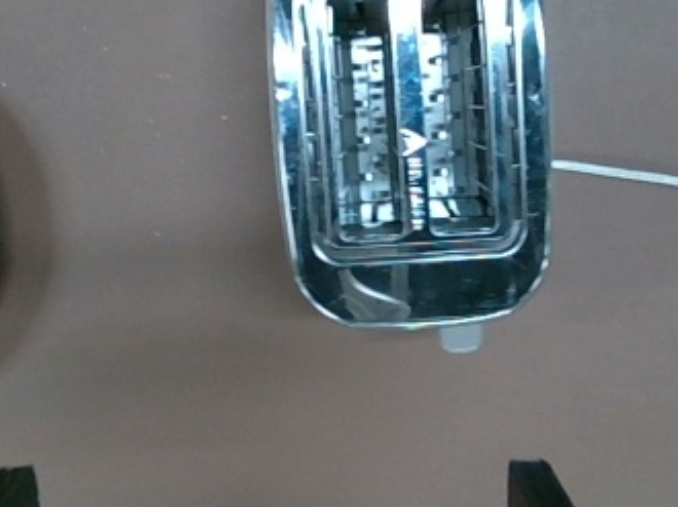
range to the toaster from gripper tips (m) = 0.308
